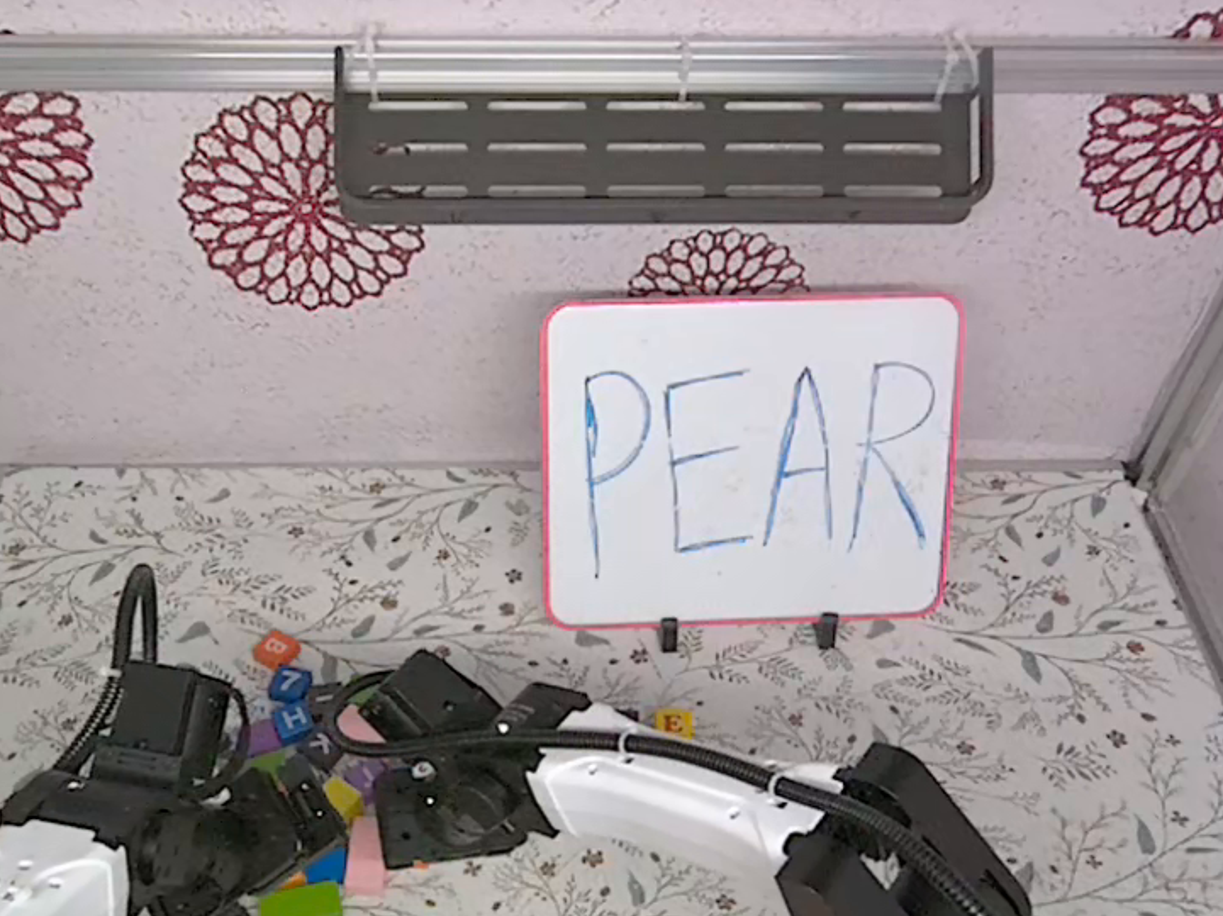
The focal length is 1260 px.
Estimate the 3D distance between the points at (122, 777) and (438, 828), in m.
0.23
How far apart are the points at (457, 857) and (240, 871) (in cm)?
17.4
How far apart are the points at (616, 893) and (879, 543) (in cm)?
38.2
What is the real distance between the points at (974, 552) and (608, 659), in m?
0.37
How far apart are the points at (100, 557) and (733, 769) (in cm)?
74.2
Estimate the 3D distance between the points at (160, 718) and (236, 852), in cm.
11.2
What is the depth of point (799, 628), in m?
1.12
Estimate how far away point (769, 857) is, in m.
0.59
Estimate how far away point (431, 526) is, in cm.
120.1
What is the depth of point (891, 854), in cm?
63.0
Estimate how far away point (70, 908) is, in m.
0.57
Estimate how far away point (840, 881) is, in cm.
55.8
